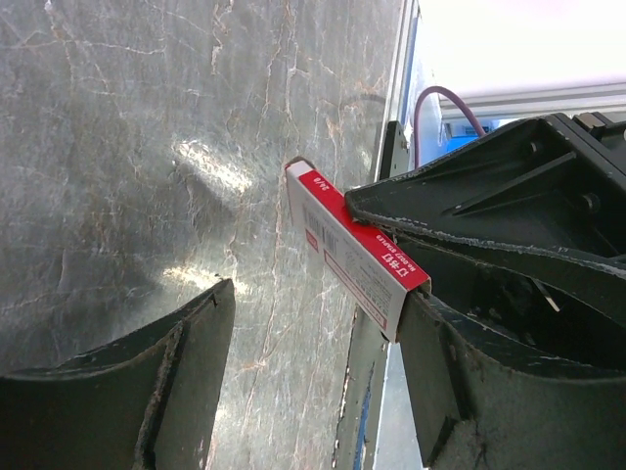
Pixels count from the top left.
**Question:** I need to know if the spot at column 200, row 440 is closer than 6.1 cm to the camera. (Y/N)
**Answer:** N

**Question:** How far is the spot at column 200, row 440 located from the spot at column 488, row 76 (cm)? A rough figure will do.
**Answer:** Roughly 69 cm in a straight line.

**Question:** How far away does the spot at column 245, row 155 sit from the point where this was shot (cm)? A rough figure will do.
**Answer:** The camera is 19 cm from the spot at column 245, row 155.

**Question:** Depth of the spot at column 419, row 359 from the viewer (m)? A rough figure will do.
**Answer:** Roughly 0.11 m.

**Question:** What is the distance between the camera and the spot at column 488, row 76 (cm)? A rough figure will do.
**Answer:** It's about 63 cm away.

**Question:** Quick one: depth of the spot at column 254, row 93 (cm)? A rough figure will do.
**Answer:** The spot at column 254, row 93 sits about 19 cm away.

